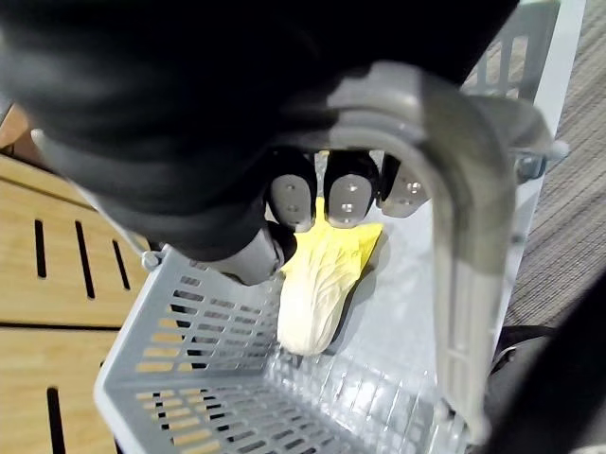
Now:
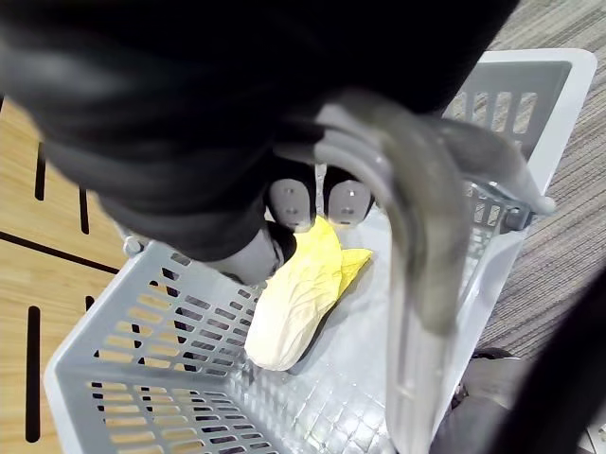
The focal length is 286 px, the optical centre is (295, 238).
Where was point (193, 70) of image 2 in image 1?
on the gripper
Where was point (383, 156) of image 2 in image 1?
moved
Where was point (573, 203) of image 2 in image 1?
[575, 187]
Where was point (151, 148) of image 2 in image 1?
on the gripper
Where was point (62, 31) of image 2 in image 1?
on the gripper
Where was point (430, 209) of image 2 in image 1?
moved
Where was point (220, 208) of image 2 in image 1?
on the gripper
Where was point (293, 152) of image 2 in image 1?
on the gripper
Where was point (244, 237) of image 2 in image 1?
on the gripper
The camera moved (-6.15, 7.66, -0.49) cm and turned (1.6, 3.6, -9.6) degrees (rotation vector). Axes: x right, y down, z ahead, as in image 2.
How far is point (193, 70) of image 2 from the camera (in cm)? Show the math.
Same point in image 1: it moves with the camera, so can't triangulate
Estimated depth ≈ 4.6 cm
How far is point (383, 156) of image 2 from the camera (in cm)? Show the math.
Same point in image 1: it moved, so can't triangulate
Estimated depth ≈ 6.2 cm
